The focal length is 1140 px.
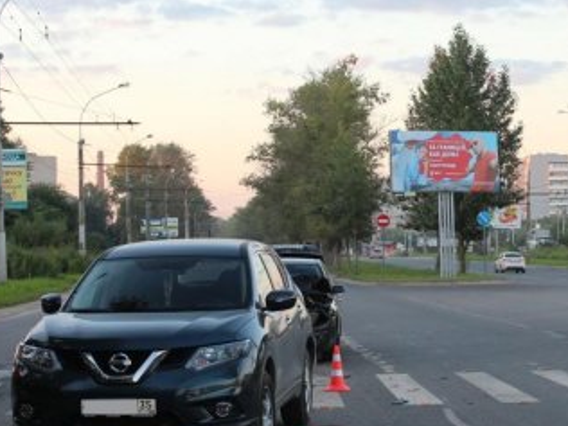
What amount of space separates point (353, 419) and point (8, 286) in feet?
103

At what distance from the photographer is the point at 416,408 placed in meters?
11.9

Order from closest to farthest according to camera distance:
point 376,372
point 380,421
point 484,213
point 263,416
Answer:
point 263,416
point 380,421
point 376,372
point 484,213

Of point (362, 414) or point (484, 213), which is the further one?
point (484, 213)

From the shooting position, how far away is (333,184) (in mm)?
74520

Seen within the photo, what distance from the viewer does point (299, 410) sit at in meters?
10.6

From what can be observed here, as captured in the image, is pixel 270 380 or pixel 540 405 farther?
pixel 540 405

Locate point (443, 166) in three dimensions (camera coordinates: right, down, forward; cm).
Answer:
(819, -240, 5861)

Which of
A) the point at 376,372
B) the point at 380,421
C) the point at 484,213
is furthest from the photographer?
the point at 484,213

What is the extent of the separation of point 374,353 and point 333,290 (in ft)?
7.25

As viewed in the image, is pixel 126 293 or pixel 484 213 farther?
pixel 484 213

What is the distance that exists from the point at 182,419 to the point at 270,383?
116 cm

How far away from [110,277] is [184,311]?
2.94 ft

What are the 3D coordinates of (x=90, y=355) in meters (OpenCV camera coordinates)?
(-1.32, 0.97, 7.80)

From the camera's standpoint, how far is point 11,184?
67.2 m

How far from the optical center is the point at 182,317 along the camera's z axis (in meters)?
8.40

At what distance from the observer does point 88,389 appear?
772cm

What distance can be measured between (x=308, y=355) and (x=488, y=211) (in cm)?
5442

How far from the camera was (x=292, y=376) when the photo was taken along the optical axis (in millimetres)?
9958

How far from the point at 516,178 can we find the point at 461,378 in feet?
182

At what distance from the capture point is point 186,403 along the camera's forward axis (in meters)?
7.72

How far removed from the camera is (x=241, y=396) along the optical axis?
795 cm

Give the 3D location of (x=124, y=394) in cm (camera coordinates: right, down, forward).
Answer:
(-107, 122, 769)
